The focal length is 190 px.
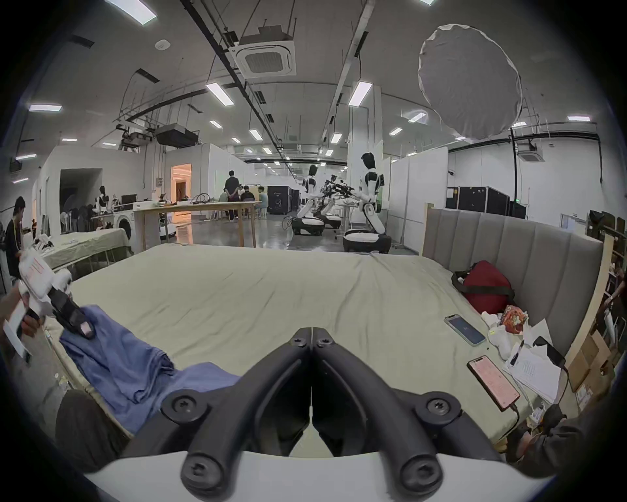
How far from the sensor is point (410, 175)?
2953mm

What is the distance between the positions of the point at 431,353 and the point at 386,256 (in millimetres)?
867

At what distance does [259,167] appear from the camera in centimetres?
765.8

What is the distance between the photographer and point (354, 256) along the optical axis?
1.13 metres

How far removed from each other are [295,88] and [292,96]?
55.8 centimetres

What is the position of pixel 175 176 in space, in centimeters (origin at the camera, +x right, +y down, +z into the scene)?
(-582.0, -313.9, 598.8)

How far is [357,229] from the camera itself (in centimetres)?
288.7

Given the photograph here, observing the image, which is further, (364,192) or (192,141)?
(192,141)

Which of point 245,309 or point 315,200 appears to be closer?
point 245,309

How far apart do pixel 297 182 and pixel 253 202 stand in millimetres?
6420

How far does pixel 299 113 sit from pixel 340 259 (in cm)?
829.4

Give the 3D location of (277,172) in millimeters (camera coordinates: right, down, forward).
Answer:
(-1631, -3543, 7767)

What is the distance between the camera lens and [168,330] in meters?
0.35

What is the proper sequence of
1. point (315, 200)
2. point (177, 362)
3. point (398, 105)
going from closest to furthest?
1. point (177, 362)
2. point (315, 200)
3. point (398, 105)

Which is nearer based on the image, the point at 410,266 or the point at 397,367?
the point at 397,367

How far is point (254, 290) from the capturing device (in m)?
0.63

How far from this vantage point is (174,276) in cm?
67.3

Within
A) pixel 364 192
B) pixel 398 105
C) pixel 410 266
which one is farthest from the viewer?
pixel 398 105

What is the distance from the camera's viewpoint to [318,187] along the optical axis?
3.93 m

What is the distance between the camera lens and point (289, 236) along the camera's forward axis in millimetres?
4010

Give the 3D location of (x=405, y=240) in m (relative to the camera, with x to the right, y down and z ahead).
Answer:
(1.731, -0.211, 3.226)

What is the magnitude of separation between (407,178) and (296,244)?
2.47 m

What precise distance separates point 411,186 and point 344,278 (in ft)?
9.96
